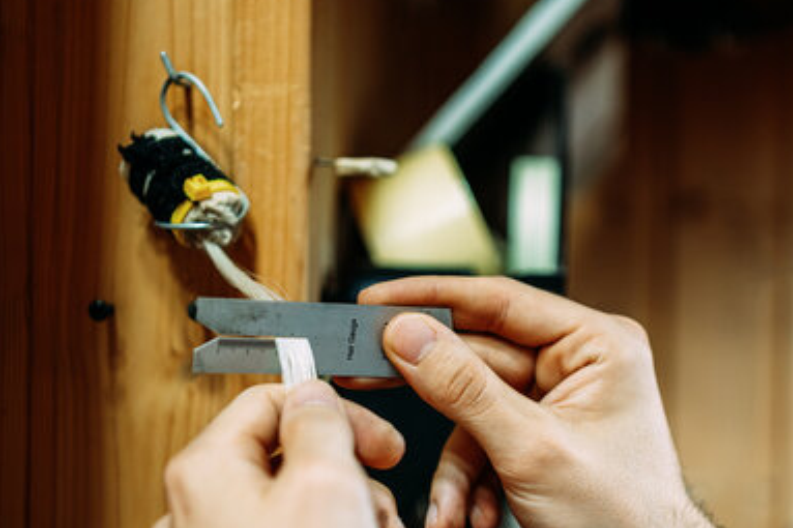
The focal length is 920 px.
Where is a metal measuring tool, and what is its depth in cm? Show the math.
Position in the image: (297, 319)
Endpoints: (191, 317), (452, 326)
Apparent size = sqrt((452 - 191)^2 + (326 - 317)^2) = 261 px
Real size ≈ 8.0 cm
Distance from the camera = focal length * real size / apparent size = 920 * 8.0 / 261 = 28.2 cm
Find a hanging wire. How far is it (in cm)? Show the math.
Position in the image: (187, 83)
Endpoints: (166, 52), (212, 162)
Apparent size = sqrt((212 - 166)^2 + (162 - 52)^2) = 119 px
Real size ≈ 3.8 cm
Distance from the camera = focal length * real size / apparent size = 920 * 3.8 / 119 = 29.4 cm
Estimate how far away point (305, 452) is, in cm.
23.8
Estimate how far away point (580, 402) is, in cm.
33.1
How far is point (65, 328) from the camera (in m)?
0.311
